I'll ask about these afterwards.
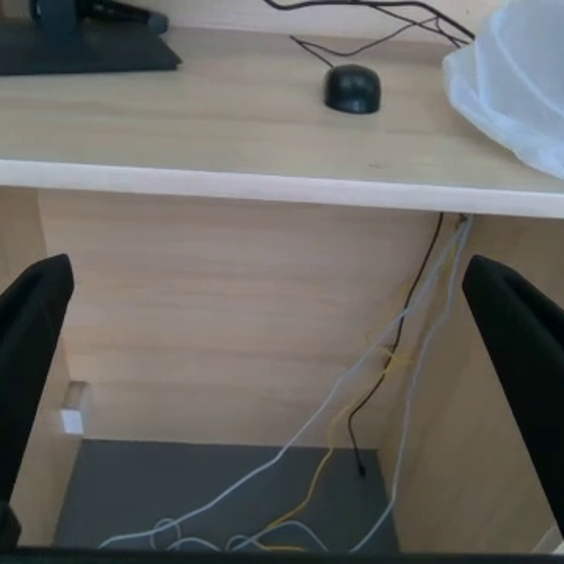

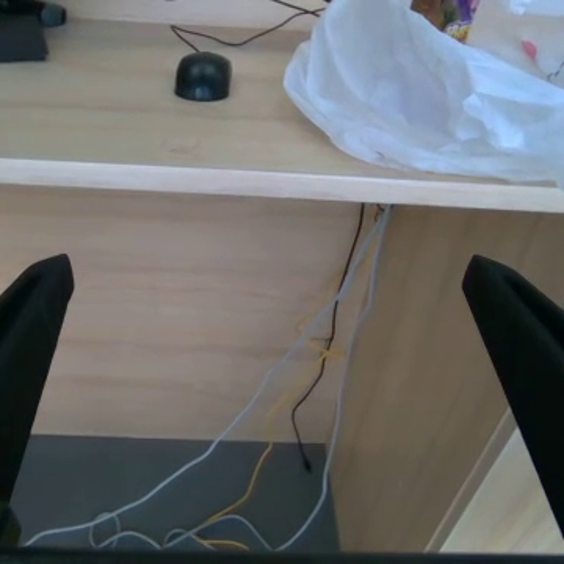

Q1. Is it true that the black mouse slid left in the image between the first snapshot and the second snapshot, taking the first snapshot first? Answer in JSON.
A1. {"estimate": "yes"}

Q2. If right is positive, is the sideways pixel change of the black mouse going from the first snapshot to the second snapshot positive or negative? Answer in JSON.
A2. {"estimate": "negative"}

